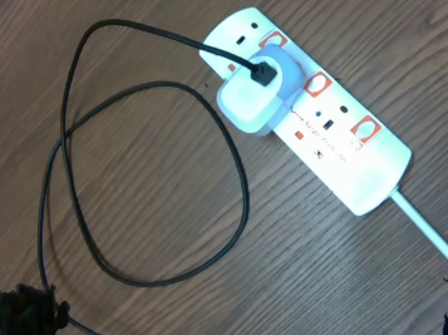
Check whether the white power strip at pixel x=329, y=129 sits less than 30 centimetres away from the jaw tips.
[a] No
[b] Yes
[b]
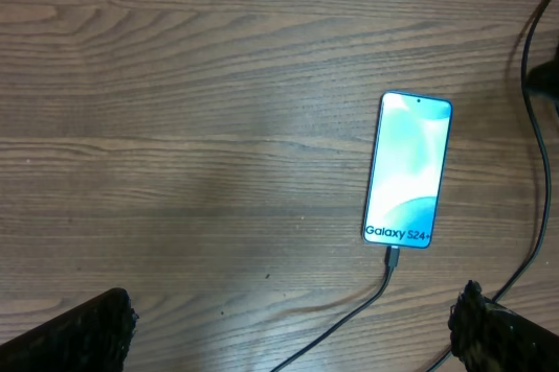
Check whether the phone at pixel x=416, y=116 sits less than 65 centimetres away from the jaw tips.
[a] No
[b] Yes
[b]
